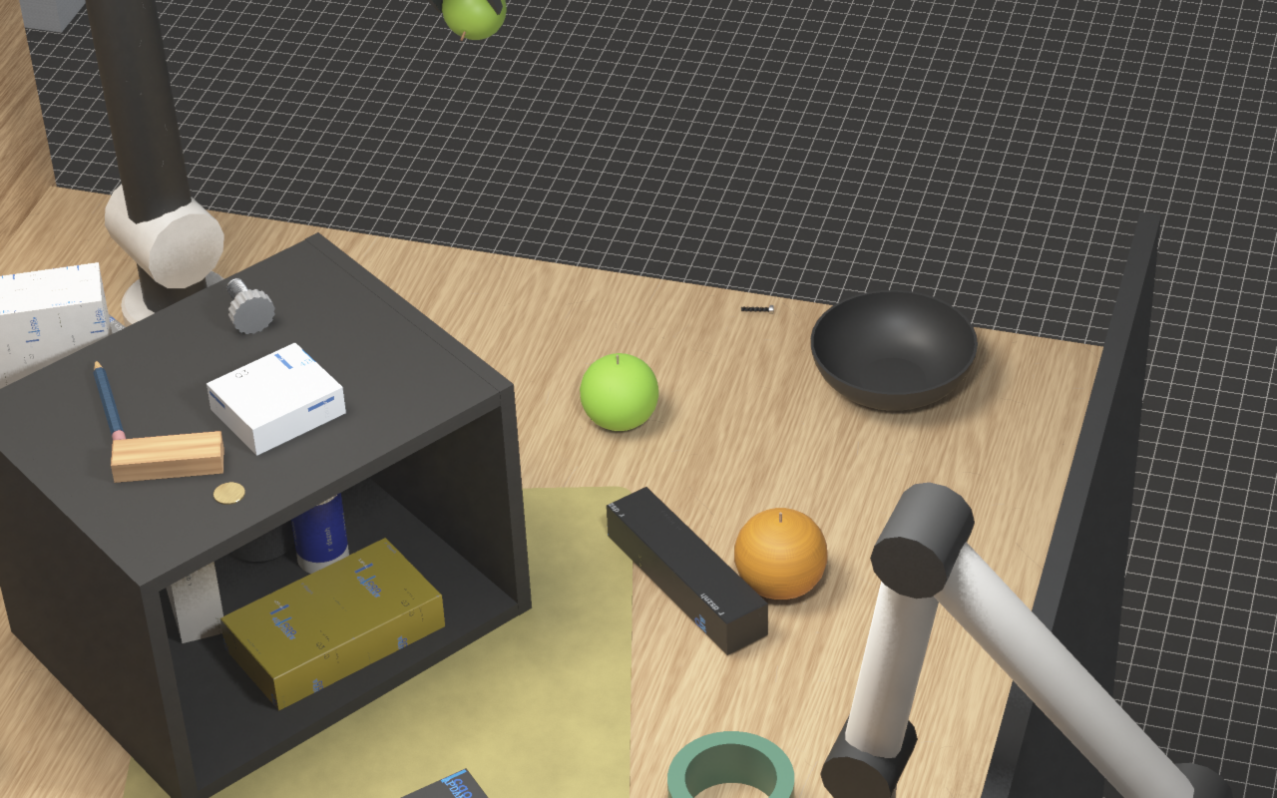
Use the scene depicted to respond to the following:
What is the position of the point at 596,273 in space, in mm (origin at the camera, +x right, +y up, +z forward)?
(-44, 129, 2993)

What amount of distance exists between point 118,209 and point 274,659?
58.7 cm

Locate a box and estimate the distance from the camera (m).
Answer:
(332, 622), 2.529 m

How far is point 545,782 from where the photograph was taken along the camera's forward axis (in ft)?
8.038

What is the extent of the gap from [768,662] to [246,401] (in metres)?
0.520

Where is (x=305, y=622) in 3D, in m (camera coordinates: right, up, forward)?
(-0.290, -0.195, 2.530)

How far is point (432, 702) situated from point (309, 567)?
194mm

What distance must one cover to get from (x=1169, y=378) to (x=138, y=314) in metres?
1.714

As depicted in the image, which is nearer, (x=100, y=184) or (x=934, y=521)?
(x=934, y=521)

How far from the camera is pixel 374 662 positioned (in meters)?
2.545

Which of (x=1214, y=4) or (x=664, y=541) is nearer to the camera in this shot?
(x=664, y=541)

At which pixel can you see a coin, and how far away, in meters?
[228,493], 2.348 meters

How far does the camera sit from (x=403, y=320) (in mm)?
2517

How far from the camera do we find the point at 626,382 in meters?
2.756

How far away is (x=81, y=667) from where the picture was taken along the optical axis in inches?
98.06

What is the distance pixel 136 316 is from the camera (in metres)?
2.908

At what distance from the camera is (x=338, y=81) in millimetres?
4734

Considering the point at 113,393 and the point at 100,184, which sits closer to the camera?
the point at 113,393

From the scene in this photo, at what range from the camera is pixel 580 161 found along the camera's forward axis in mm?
4537
